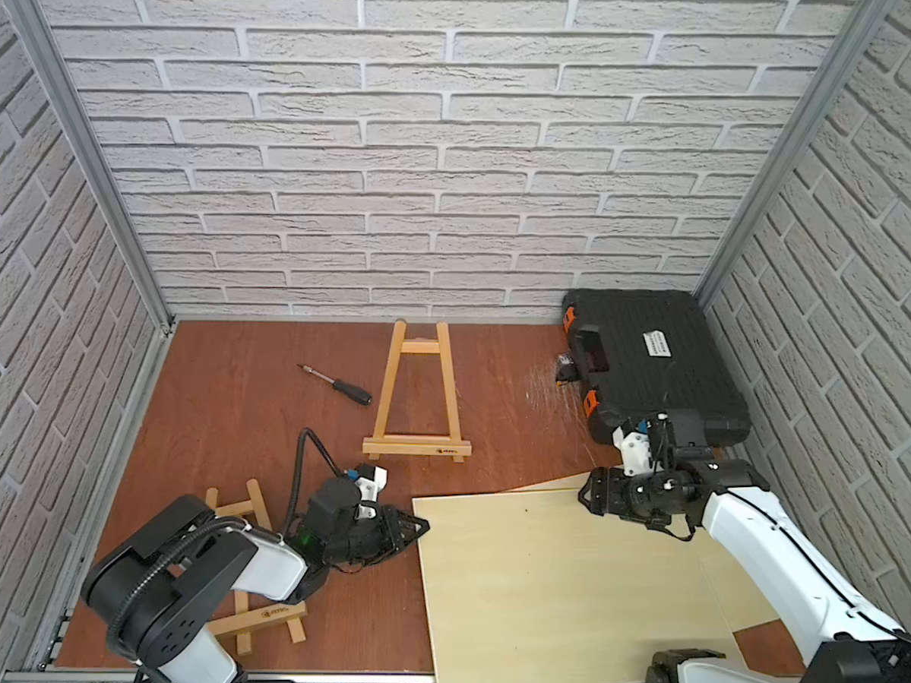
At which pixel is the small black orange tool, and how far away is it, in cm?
(567, 371), 113.1 cm
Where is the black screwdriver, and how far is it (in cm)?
(357, 394), 109.0 cm
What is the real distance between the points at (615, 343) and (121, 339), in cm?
99.1
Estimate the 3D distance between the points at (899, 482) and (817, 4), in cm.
68.2
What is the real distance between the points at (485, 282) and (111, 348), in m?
0.771
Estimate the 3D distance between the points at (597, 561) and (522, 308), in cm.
59.0
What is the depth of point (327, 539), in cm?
72.1
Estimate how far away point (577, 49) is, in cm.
83.5
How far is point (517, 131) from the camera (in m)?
0.945
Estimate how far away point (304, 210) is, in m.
1.059
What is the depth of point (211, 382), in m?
1.122
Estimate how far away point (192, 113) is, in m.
0.918
